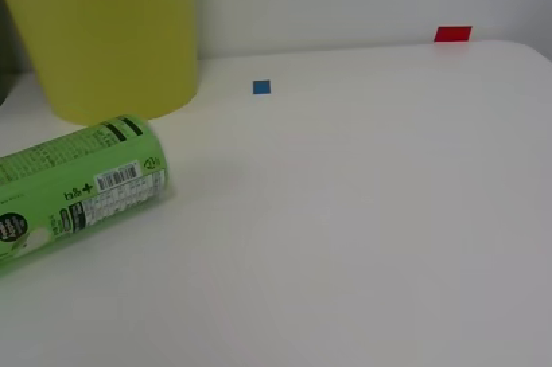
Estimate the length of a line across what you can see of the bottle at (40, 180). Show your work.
True size ~ 6.2 cm
Edge pixels: (28, 149), (62, 238)
Apparent size = sqrt((62 - 28)**2 + (238 - 149)**2) = 95 px
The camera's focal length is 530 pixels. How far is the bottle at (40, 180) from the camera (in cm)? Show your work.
Depth = focal length * true size / apparent size = 530 * 6.2 / 95 = 34.6 cm
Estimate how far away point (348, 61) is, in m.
0.63
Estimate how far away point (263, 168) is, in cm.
44.0
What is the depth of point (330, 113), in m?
0.52
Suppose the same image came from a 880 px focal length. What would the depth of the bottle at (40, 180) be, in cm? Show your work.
Depth = focal length * true size / apparent size = 880 * 6.2 / 95 = 57.4 cm
